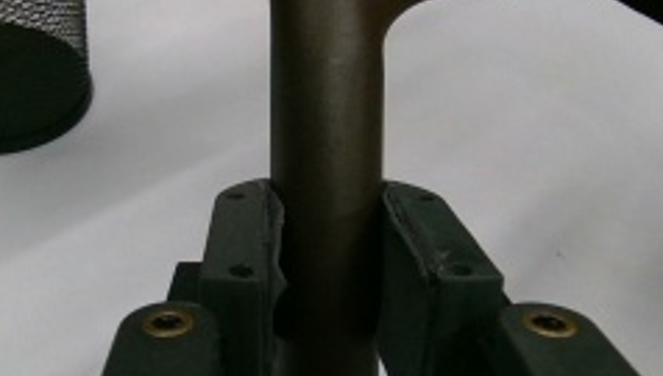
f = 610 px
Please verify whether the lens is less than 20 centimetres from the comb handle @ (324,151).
Yes

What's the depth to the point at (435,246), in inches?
About 3.1 inches

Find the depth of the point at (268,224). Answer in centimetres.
About 8.4 centimetres

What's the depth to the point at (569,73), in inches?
About 15.3 inches

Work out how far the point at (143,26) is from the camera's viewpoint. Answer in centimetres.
About 31.3 centimetres

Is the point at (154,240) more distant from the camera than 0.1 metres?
Yes

